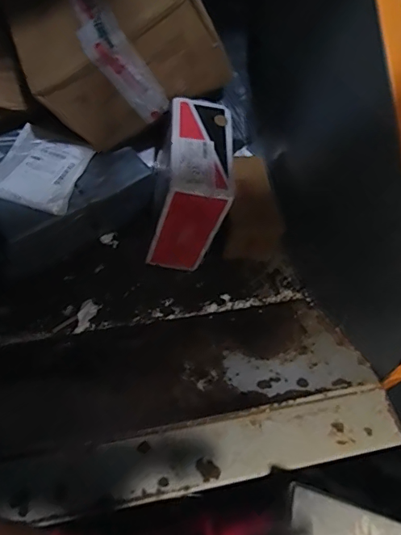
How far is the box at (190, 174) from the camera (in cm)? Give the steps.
Edge pixels: (210, 102), (182, 271)
Real span ~ 25.9 cm
Span in the image = sqrt((210 - 182)**2 + (271 - 102)**2) = 171 px
Focal length ~ 480 px
Distance = focal length * real span / span in the image = 480 * 25.9 / 171 = 72.7 cm
